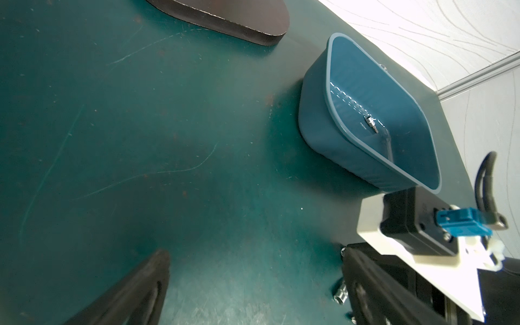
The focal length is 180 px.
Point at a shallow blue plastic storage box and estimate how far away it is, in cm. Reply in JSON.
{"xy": [349, 90], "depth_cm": 31.0}
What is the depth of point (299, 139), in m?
0.240
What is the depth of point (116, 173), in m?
0.135
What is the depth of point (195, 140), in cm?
17.1
